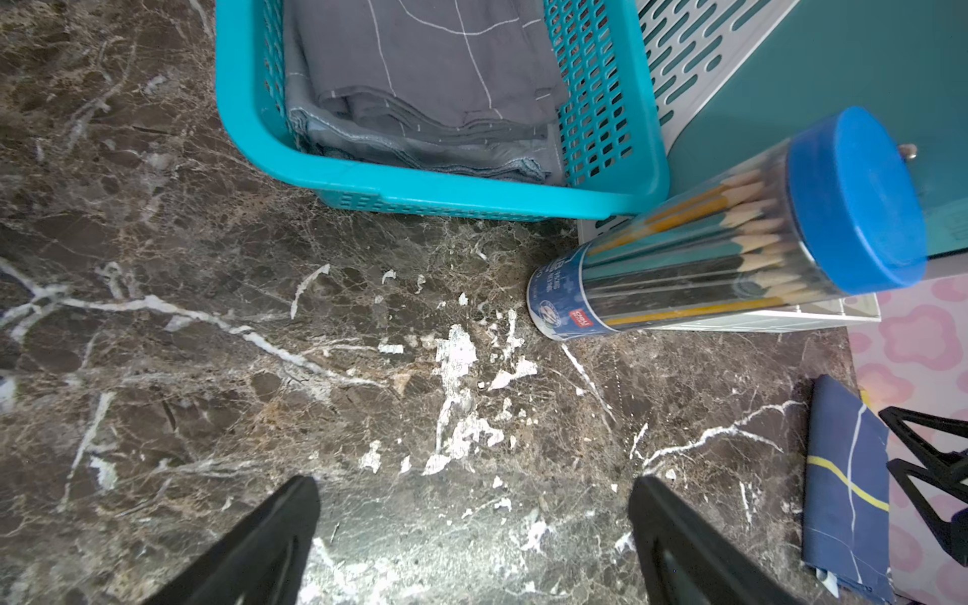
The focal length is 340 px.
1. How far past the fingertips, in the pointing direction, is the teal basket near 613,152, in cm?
Still 21.0cm.
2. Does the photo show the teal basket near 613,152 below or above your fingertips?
In the photo, the teal basket near 613,152 is above the fingertips.
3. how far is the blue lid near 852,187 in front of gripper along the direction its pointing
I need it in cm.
5.8cm ahead.
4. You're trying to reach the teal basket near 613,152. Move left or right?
Should be right.
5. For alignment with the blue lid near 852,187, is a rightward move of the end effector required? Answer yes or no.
yes
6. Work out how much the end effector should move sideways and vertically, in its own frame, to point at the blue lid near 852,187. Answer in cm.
Shift 13.0cm to the right and 6.8cm up.
